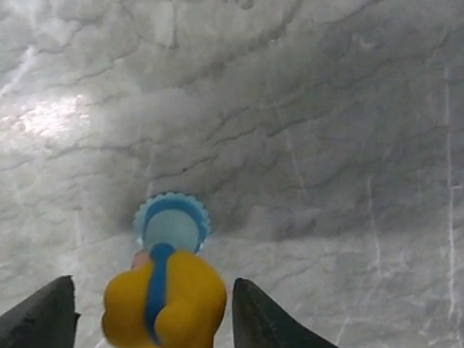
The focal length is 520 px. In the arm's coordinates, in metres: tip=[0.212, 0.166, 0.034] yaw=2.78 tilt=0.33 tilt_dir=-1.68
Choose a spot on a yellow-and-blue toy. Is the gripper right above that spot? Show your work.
Yellow-and-blue toy: at (165, 306)
Spot straight below the gripper: (151, 289)
Offset right in the picture ≈ 0.006 m
Offset up in the picture ≈ 0.012 m (measured in the arm's xy plane; from this camera angle, the point appears below the landing spot)
Picture right, in the arm's axes = (cos(yaw), sin(yaw)) = (cos(2.78), sin(2.78)) = (-0.935, 0.354)
Picture up, in the arm's axes = (-sin(yaw), cos(yaw)) = (-0.354, -0.935)
Move = offset right × picture right + offset up × picture up = 0.006 × (-0.935, 0.354) + 0.012 × (-0.354, -0.935) = (-0.010, -0.009) m
New position = tip + move = (0.212, 0.166) + (-0.010, -0.009) = (0.202, 0.157) m
Length of the move = √((-0.010)² + (-0.009)²) = 0.013 m
Lined up (within 0.02 m)? 0.013 < 0.02, so yes
